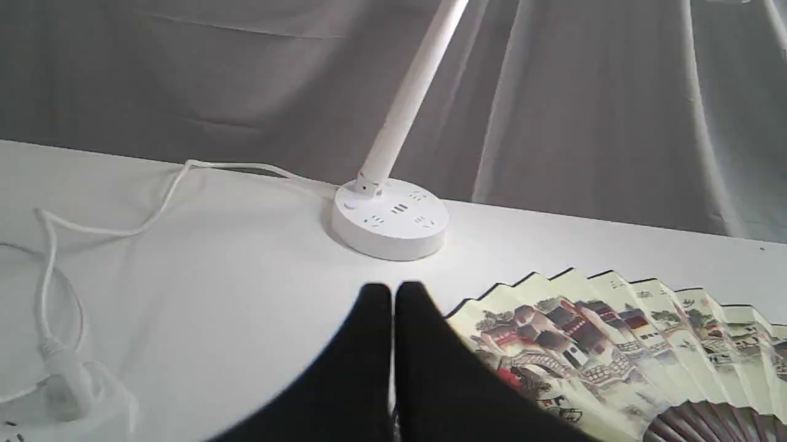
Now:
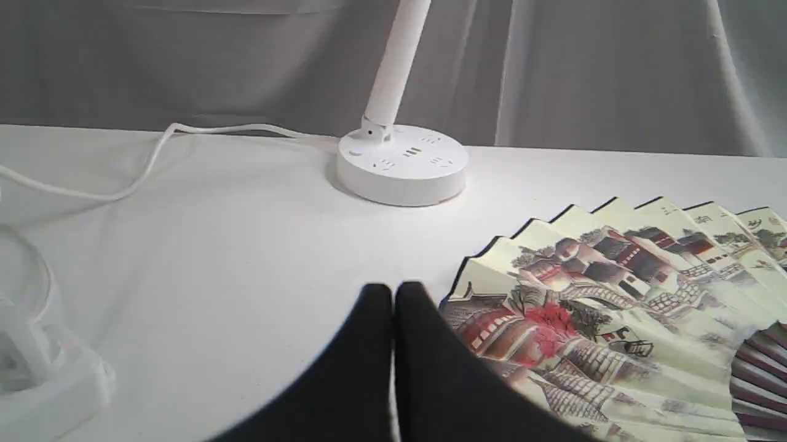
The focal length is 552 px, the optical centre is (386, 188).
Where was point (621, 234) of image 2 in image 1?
[572, 305]
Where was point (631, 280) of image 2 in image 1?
[573, 350]
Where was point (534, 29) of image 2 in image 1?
[523, 76]
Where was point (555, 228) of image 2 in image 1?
[516, 293]
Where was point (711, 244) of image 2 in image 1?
[646, 321]
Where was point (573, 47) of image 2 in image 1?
[558, 95]
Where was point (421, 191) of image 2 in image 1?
[404, 249]
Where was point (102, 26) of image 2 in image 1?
[115, 31]
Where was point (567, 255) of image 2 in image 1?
[523, 321]
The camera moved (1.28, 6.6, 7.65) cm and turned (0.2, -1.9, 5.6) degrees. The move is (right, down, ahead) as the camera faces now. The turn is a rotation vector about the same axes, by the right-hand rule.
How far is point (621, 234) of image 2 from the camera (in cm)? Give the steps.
Same point in image 1: (572, 305)
Lens distortion: small
Corrected for the turn = (572, 305) rotated by (-0.2, 1.9, -5.6) degrees = (604, 289)
Disparity in y = 289 − 234 = 55 px
Pixels from centre = 289 − 188 = 101 px
Depth = (focal length × move down − pixels from centre × move ahead) / disparity = (552 × 6.6 − 101 × 7.65) / 55 = (3643.2 − 772.65) / 55 = 2870.55 / 55 = 52.2 cm
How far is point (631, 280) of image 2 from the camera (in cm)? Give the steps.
Same point in image 1: (573, 350)
Lens distortion: small
Corrected for the turn = (573, 350) rotated by (-0.2, 1.9, -5.6) degrees = (609, 334)
Disparity in y = 334 − 280 = 54 px
Pixels from centre = 334 − 188 = 146 px
Depth = (focal length × move down − pixels from centre × move ahead) / disparity = (552 × 6.6 − 146 × 7.65) / 54 = (3643.2 − 1116.9) / 54 = 2526.3 / 54 = 46.8 cm
